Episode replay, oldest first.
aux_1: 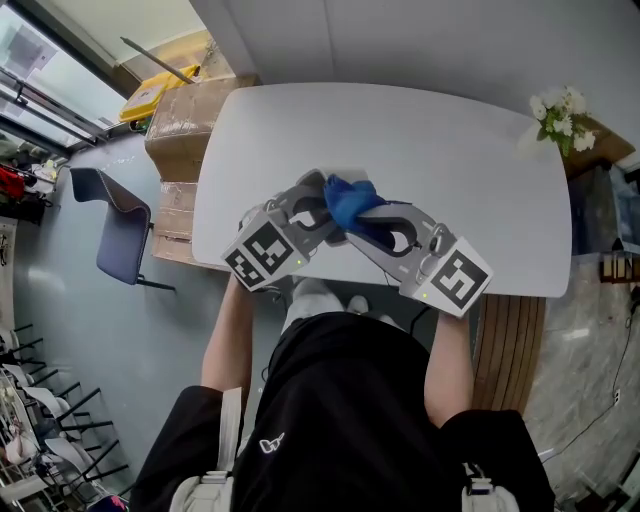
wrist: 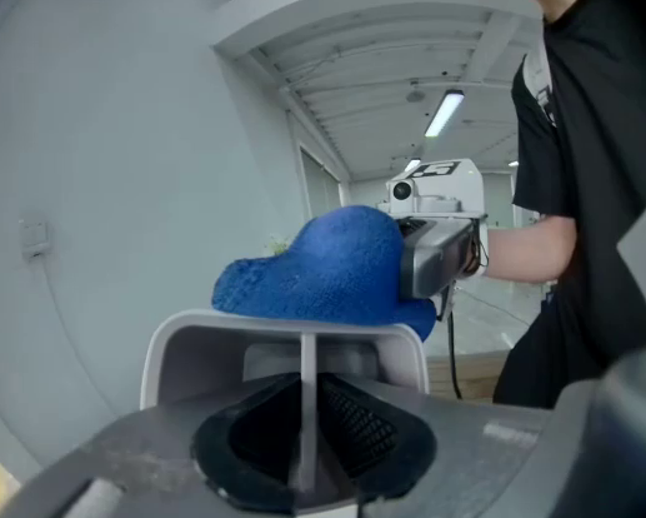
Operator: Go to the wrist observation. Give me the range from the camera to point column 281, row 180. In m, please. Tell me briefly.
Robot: 1.42 m, roughly.
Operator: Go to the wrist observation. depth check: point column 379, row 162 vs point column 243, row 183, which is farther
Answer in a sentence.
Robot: Point column 379, row 162 is the farther one.
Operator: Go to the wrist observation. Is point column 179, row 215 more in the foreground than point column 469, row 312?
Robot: Yes
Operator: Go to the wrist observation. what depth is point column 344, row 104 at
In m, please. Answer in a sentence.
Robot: The depth is 1.93 m.
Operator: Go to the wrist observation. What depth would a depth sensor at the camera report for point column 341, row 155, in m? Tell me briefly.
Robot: About 3.41 m.
